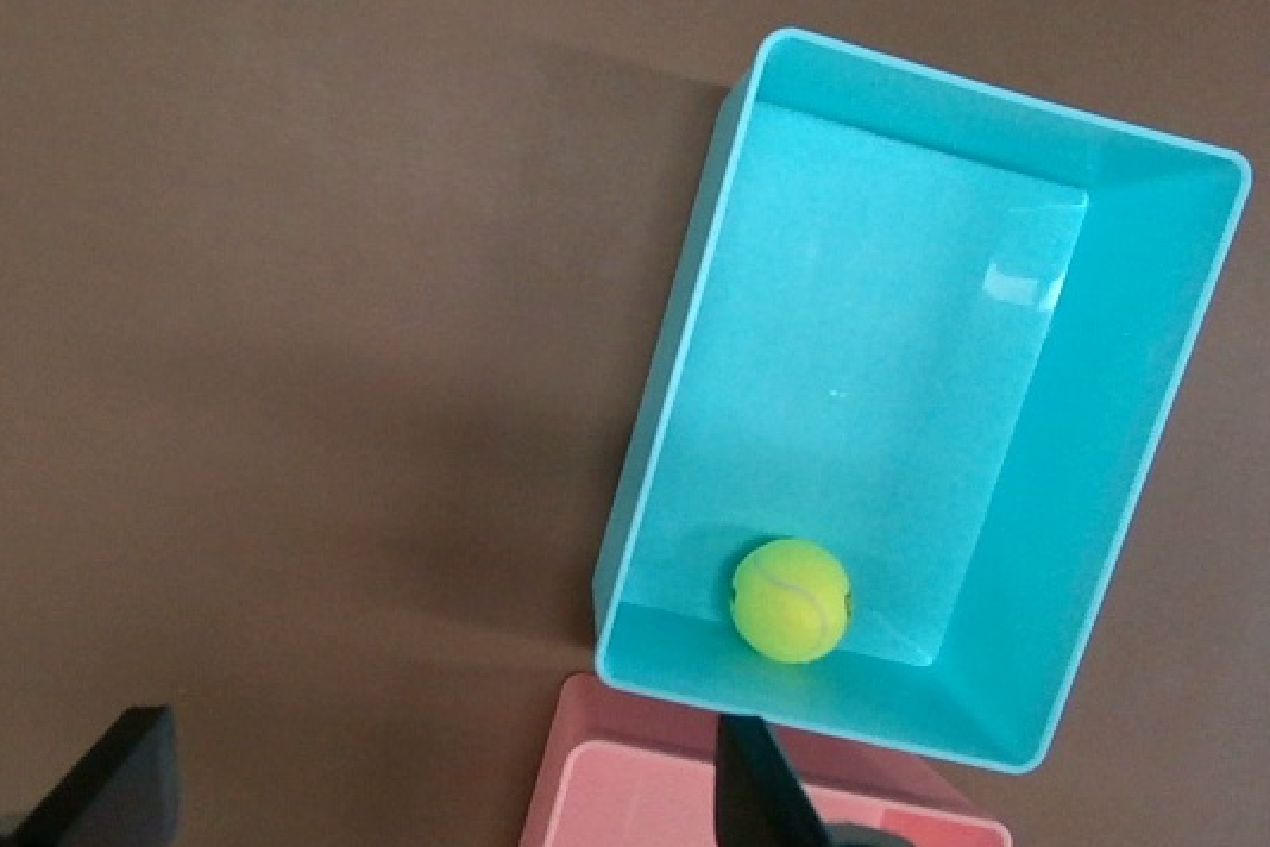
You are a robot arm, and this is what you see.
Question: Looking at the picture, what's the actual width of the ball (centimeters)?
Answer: 6.4

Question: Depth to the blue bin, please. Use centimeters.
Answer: 52.8

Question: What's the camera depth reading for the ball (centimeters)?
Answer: 49.9

